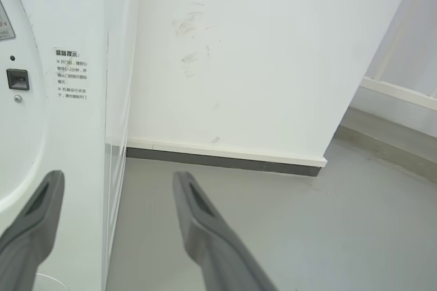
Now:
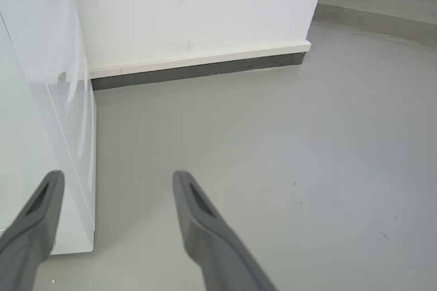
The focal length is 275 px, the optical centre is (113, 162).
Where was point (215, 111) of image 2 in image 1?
[232, 202]
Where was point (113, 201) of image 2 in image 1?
[125, 267]
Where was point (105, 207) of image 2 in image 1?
[117, 271]
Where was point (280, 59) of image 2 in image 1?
[298, 169]
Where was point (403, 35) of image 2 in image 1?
[414, 168]
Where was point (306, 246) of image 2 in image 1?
out of view
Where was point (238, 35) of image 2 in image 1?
[263, 141]
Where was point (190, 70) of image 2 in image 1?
[215, 160]
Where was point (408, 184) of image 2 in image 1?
out of view
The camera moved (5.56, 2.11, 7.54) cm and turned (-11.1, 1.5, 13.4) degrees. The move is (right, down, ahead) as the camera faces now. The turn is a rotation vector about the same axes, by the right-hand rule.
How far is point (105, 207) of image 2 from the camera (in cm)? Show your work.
In image 1: (117, 271)
Lens distortion: small
Without the rotation = (117, 271) rotated by (11.1, -1.5, -13.4) degrees = (128, 211)
Disparity in x = 128 - 105 = 23 px
Pixels from centre = 128 - 113 = 15 px
Depth = (focal length * move right - pixels from centre * move ahead) / disparity = (275 * 5.56 - 15 * 7.54) / 23 = (1529 - 113.1) / 23 = 1415.9 / 23 = 61.6 cm
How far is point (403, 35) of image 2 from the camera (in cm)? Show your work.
In image 1: (414, 168)
Lens distortion: too large to triangulate
Depth by eye: about 95.3 cm
